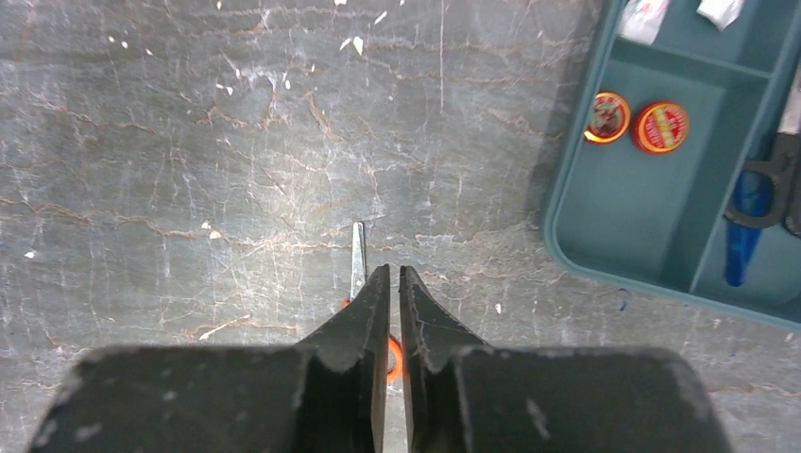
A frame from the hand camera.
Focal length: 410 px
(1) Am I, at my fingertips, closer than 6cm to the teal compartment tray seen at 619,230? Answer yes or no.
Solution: No.
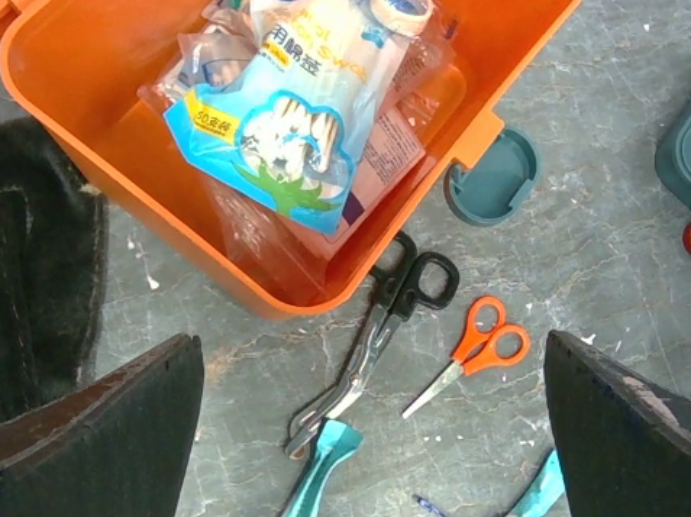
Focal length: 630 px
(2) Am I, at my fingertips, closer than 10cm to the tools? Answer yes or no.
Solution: No.
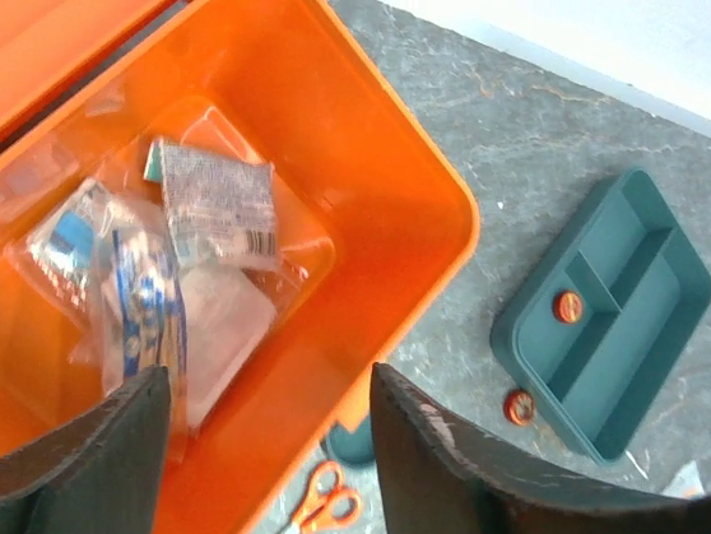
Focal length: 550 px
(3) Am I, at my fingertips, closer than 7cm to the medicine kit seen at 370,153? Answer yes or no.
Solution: No.
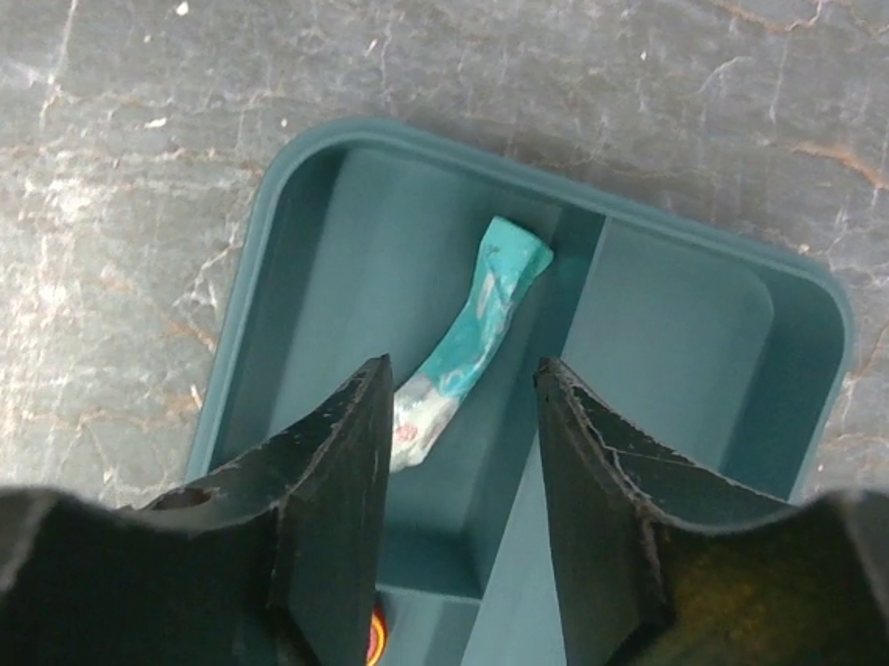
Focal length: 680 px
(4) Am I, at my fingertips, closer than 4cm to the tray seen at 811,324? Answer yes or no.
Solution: No.
